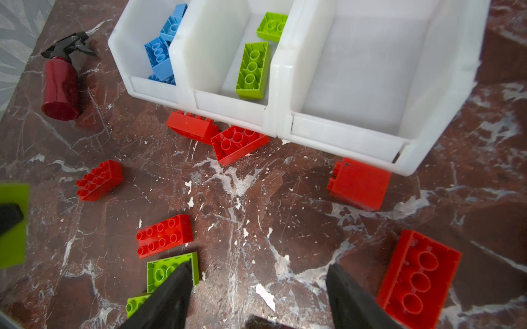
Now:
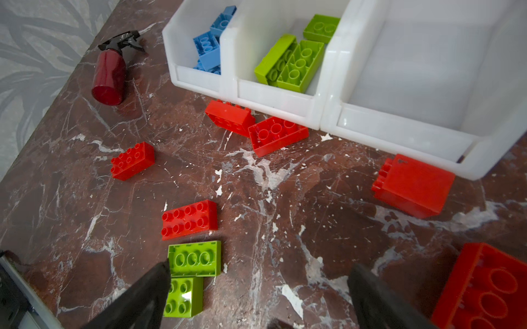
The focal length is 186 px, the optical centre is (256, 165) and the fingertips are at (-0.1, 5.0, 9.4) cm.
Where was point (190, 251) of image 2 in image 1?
[169, 265]
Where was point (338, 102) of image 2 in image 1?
[289, 113]
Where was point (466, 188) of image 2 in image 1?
[405, 179]
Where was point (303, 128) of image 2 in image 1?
[263, 136]
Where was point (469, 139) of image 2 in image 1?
[400, 142]
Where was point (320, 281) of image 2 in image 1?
[288, 277]
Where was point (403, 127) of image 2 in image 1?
[347, 133]
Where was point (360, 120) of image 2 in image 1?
[311, 128]
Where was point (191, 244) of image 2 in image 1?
[169, 258]
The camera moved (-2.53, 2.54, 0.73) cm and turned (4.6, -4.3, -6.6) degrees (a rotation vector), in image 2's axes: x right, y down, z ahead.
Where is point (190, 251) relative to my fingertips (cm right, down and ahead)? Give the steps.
In image 1: (169, 265)
Lens distortion: small
Corrected for the turn = (169, 265) rotated by (-4.6, 4.3, 6.6) degrees = (170, 271)
Disparity in x = 170 - 190 = -20 px
Pixels from centre = 170 - 256 = -86 px
Depth = (focal length × move right - pixels from centre × move ahead) / disparity = (186 × (-2.53) - (-86) × 0.73) / (-20) = (-470.58 - (-62.78)) / (-20) = -407.8 / (-20) = 20.4 cm
Right of the camera ≈ -7.2 cm
Down from the camera ≈ 8.8 cm
From the fingertips = (right, down, depth) - fingertips = (-7.2, 8.8, 20.4) - (-0.1, 5.0, 9.4) = (-7.1, 3.8, 11.0) cm
Between the fingers? no
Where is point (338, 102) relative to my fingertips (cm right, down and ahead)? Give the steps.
In image 1: (289, 113)
Lens distortion: small
Corrected for the turn = (289, 113) rotated by (-4.6, 4.3, 6.6) degrees = (308, 133)
Disparity in y = 133 - 102 = 31 px
Pixels from centre = 133 - 165 = -32 px
Depth = (focal length × move down - pixels from centre × move ahead) / disparity = (186 × 2.54 - (-32) × 0.73) / 31 = (472.44 - (-23.36)) / 31 = 495.8 / 31 = 16.0 cm
Right of the camera ≈ 7.1 cm
Down from the camera ≈ -5.1 cm
From the fingertips = (right, down, depth) - fingertips = (7.1, -5.1, 16.0) - (-0.1, 5.0, 9.4) = (7.2, -10.1, 6.6) cm
Between the fingers? no
